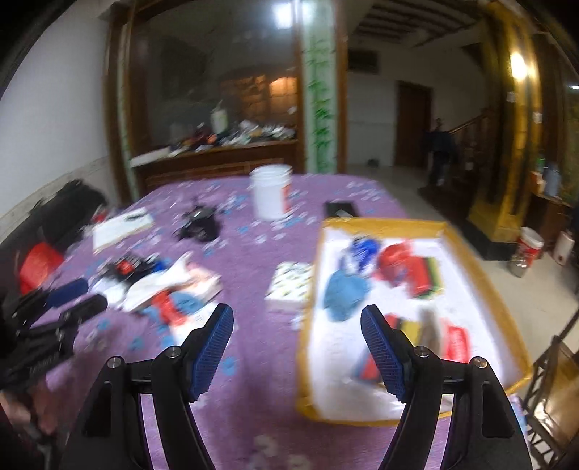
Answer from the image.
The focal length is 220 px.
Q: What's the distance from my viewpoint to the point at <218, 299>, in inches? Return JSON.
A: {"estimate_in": 11.0}
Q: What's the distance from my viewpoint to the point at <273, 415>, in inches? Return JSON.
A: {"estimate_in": 6.0}
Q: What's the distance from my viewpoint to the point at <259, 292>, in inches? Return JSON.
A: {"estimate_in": 11.5}
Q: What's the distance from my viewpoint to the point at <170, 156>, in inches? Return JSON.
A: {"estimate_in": 48.2}
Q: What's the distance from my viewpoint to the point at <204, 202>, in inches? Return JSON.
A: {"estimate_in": 23.2}
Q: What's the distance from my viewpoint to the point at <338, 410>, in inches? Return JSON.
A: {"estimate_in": 6.0}
